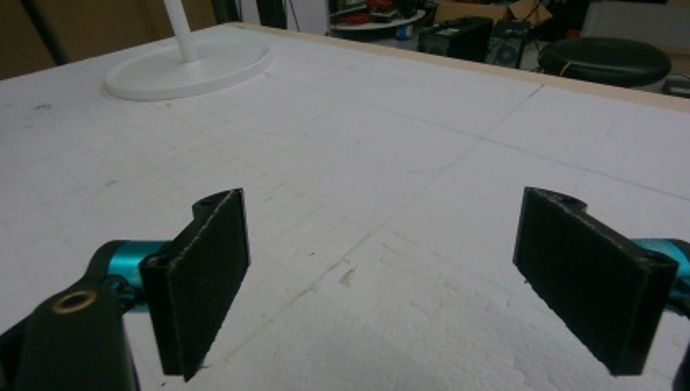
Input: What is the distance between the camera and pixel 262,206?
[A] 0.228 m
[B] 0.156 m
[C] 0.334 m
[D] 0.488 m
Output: A
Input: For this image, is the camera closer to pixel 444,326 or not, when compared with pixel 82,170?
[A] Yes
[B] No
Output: A
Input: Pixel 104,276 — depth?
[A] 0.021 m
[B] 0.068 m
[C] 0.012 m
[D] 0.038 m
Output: B
